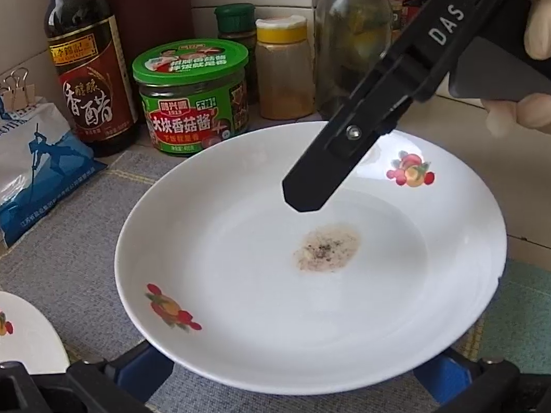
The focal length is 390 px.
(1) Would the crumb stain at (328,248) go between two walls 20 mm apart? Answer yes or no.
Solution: No
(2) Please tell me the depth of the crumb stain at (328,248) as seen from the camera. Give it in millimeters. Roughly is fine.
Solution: ~195 mm
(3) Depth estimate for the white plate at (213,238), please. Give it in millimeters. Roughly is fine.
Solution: ~194 mm
